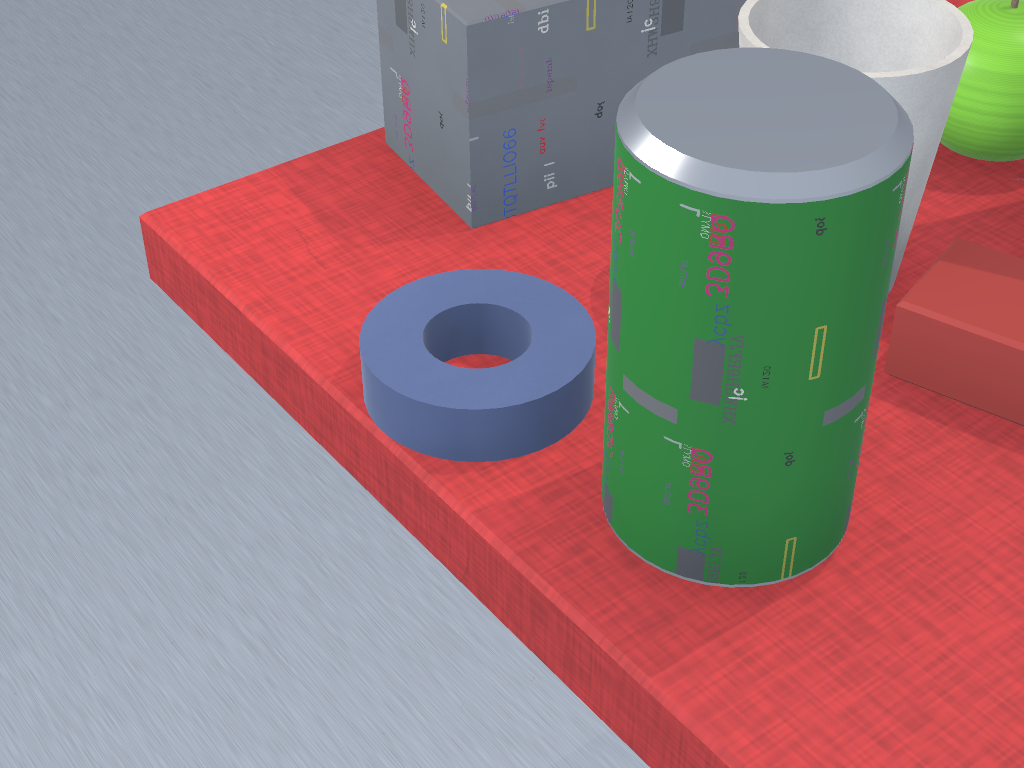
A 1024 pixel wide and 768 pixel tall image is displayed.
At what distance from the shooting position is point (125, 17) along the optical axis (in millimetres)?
2590

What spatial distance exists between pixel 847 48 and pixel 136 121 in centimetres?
195.0

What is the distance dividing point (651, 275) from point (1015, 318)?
0.481 ft

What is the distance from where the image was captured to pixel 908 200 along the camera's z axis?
47.5 centimetres

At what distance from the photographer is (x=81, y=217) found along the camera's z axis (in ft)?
6.910

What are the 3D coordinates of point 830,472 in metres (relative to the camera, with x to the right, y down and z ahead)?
(0.077, 0.022, 0.384)

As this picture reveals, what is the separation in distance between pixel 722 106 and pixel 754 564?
11.5 centimetres

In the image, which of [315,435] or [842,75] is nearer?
[842,75]

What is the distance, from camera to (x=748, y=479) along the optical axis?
37.5 centimetres

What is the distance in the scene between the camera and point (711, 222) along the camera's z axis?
335 millimetres

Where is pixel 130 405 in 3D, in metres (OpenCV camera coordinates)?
(-0.433, 0.024, 1.791)

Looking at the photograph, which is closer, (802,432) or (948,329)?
(802,432)

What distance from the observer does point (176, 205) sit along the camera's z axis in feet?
1.808

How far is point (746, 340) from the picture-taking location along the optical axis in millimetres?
350

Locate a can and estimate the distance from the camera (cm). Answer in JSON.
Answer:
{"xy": [746, 308], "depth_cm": 34.5}

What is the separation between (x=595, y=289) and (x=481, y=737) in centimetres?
97.1

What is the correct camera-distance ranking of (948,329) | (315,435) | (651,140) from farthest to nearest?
(315,435)
(948,329)
(651,140)

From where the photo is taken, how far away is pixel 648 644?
388 millimetres
